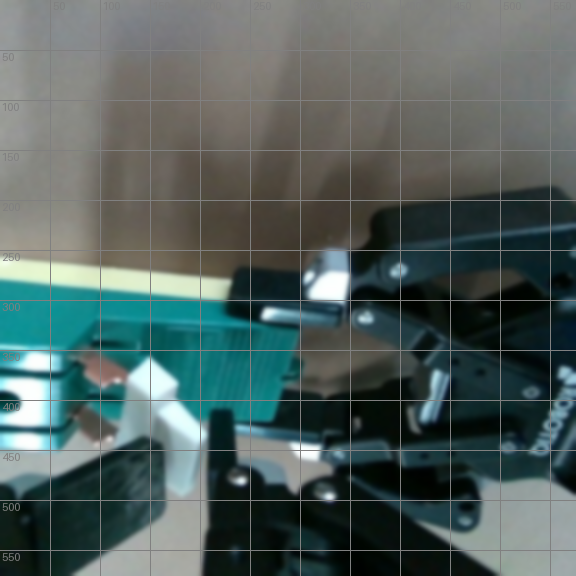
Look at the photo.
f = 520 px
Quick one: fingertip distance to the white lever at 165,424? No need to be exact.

1 inch.

